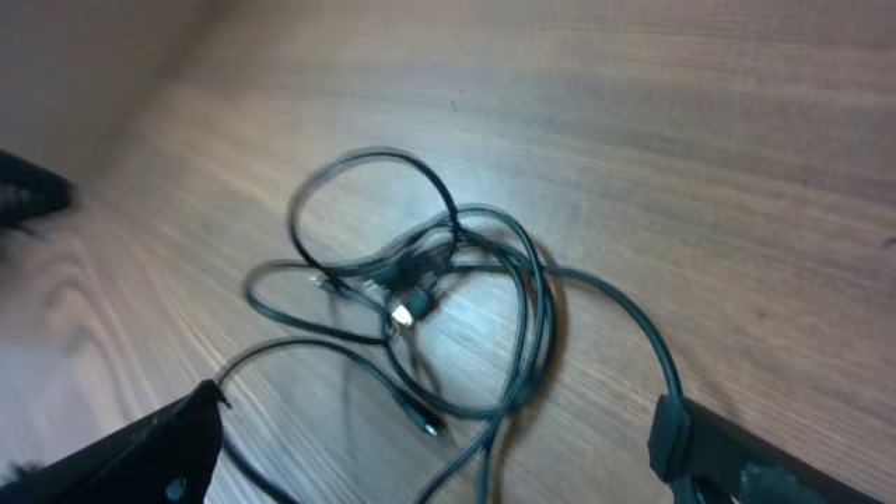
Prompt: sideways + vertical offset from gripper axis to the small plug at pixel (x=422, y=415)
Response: Left by 1.4 cm, down by 13.7 cm.

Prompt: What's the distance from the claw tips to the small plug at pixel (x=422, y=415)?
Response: 19.6 cm.

